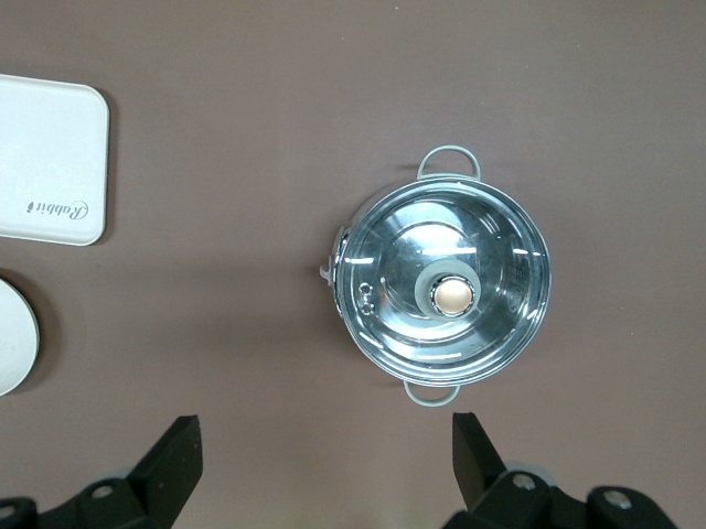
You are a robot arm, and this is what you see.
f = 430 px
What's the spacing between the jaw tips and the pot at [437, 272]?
299 millimeters
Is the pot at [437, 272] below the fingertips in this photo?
no
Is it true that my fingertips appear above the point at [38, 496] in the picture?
yes
